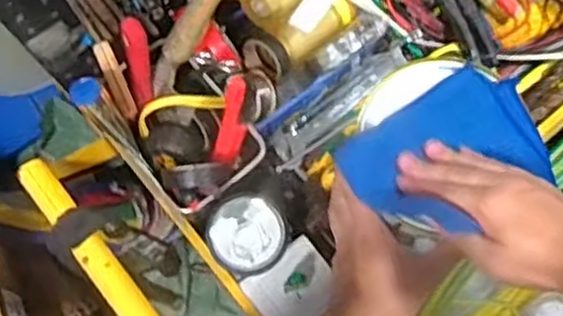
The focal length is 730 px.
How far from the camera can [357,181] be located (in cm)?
58.7

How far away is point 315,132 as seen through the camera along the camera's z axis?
32.01 inches

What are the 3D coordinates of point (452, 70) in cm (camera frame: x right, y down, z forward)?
(14.7, -7.6, 62.0)

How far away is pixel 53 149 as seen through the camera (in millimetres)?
1405

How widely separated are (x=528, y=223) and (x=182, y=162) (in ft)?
1.211

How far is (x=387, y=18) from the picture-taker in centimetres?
81.0

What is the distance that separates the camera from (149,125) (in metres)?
0.751

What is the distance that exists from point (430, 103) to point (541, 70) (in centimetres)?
29.2

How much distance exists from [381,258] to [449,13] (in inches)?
13.22

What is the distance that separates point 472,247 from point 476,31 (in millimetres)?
353

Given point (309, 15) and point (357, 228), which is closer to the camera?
point (357, 228)

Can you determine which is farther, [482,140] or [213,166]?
[213,166]

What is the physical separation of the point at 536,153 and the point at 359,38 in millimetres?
269

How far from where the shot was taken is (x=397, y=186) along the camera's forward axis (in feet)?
1.921

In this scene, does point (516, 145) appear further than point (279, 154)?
No

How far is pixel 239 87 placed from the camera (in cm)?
68.5

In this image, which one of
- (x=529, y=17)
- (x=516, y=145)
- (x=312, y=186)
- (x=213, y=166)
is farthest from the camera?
(x=529, y=17)

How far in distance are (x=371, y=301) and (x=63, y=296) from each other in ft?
2.463

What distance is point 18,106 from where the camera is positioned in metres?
1.388

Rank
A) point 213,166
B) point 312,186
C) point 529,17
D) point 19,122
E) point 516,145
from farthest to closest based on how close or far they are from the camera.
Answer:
point 19,122
point 529,17
point 312,186
point 213,166
point 516,145

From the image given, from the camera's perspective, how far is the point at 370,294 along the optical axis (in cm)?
59.2

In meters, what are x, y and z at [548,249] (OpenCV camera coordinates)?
(0.183, 0.062, 0.493)

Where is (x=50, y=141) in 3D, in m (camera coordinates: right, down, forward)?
(-0.436, -0.031, 1.400)
